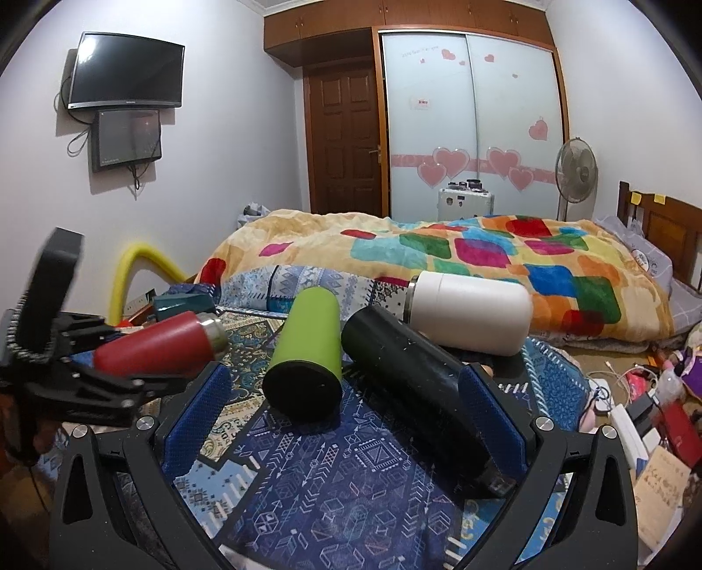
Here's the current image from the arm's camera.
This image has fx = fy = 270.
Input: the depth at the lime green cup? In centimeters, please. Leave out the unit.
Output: 19.3
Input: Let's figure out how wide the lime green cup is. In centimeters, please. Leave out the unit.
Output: 5.7
